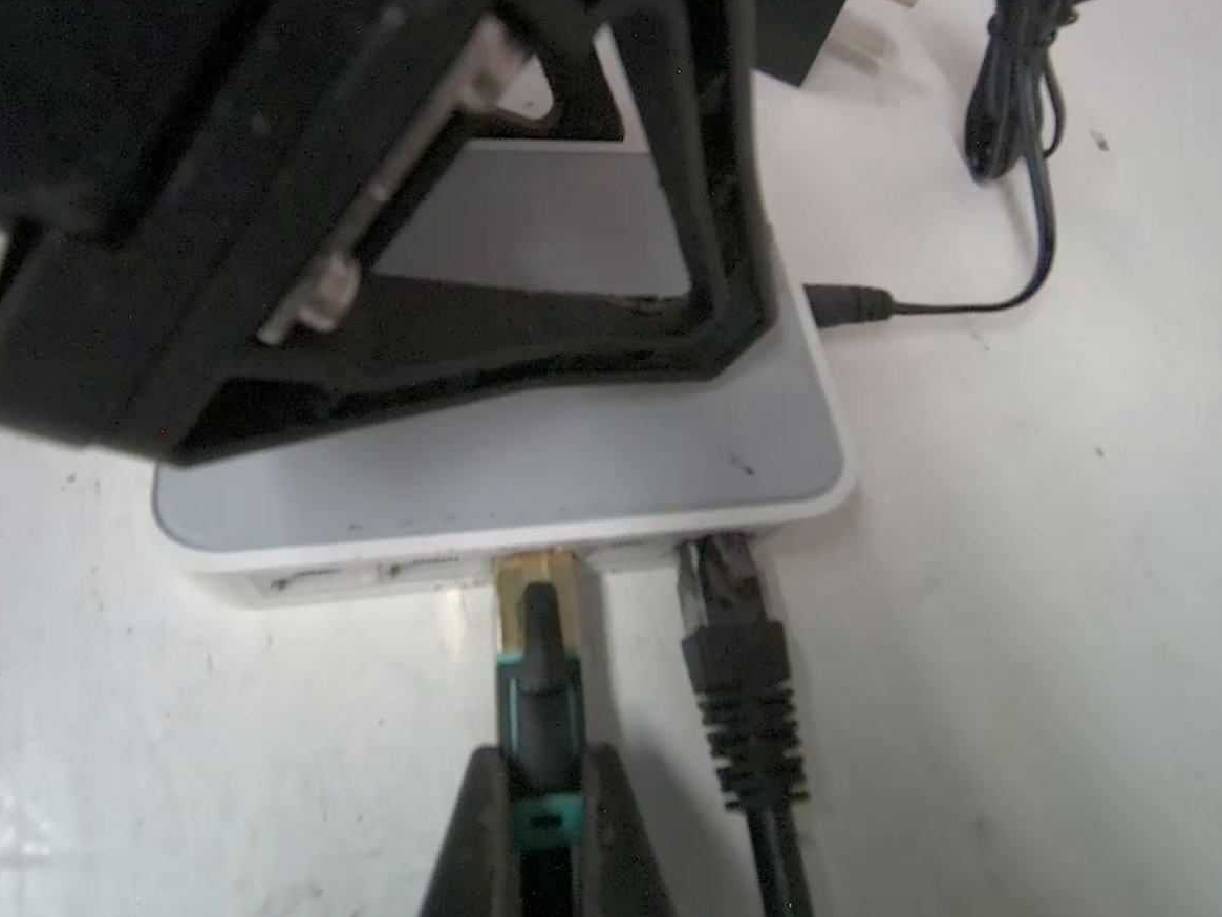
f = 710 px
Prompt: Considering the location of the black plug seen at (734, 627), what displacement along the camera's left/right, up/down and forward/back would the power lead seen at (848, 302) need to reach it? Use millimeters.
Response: 34 to the left; 47 down; 42 back

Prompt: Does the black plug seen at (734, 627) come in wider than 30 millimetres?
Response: No.

